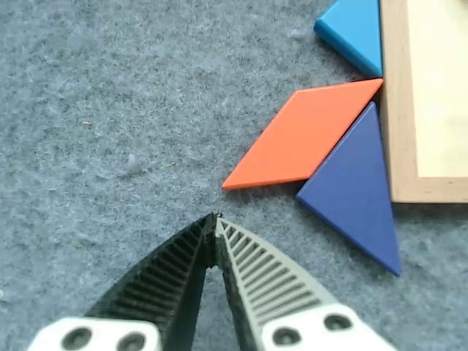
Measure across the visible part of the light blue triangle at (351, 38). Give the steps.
Real span ≈ 2.2 cm
Opposite edges: (321, 38), (380, 38)
Span in the image = 380 - 321 = 59 px
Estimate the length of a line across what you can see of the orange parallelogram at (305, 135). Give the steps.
Real span ≈ 2.5 cm
Opposite edges: (276, 113), (327, 153)
Span in the image = sqrt((327 - 276)^2 + (153 - 113)^2) = 65 px
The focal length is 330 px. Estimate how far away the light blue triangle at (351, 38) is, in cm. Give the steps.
Depth = focal length * real span / span in the image = 330 * 2.2 / 59 = 12.3 cm
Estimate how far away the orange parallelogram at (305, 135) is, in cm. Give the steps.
Depth = focal length * real span / span in the image = 330 * 2.5 / 65 = 12.7 cm
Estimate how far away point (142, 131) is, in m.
0.143
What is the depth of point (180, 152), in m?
0.141
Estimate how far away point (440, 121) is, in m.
0.126
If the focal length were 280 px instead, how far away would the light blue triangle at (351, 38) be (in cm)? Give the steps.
Depth = focal length * real span / span in the image = 280 * 2.2 / 59 = 10.4 cm
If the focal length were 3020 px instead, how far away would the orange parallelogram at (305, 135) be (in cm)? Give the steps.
Depth = focal length * real span / span in the image = 3020 * 2.5 / 65 = 116.2 cm
